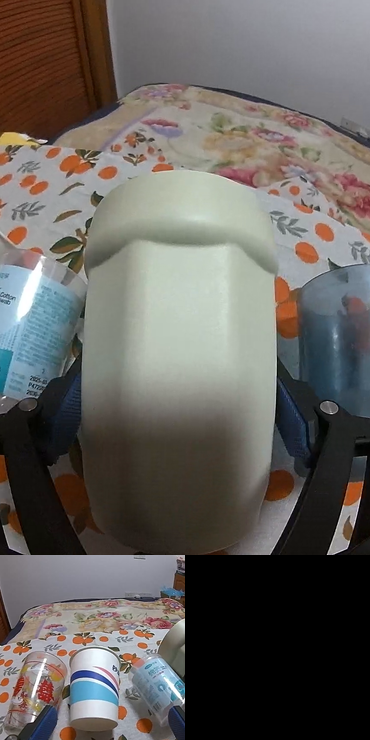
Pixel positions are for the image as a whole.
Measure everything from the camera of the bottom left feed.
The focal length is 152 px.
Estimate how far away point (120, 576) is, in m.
1.825
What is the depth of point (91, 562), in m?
1.610
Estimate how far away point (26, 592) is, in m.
1.653
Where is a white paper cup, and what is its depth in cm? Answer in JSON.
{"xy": [93, 689], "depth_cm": 15.0}
